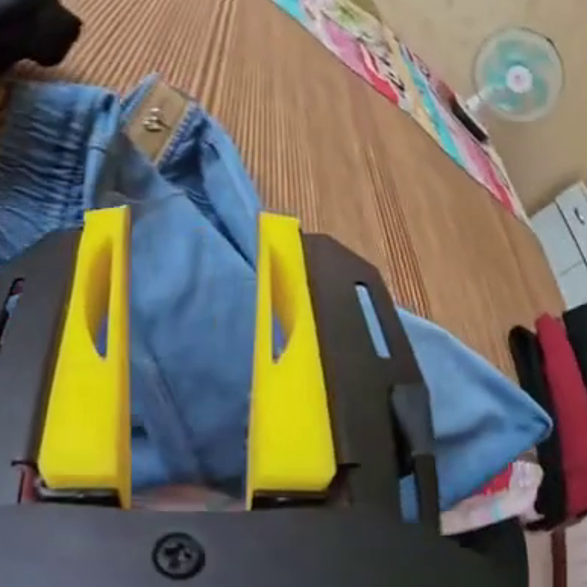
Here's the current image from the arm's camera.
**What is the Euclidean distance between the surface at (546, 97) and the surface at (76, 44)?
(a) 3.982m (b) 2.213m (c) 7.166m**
(b) 2.213m

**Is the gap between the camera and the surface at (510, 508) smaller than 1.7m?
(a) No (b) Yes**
(b) Yes

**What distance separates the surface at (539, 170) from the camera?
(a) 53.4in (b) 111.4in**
(b) 111.4in

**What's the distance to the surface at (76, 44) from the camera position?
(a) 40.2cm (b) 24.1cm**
(a) 40.2cm

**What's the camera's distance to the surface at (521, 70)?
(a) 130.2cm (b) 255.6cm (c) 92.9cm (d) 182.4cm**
(d) 182.4cm

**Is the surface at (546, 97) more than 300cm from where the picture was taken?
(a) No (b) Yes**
(a) No

